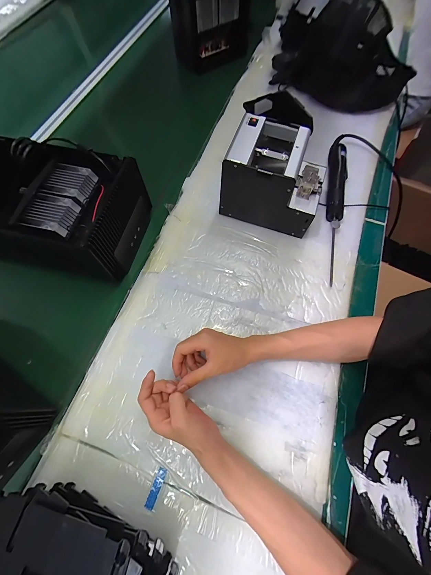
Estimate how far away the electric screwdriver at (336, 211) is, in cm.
54.5
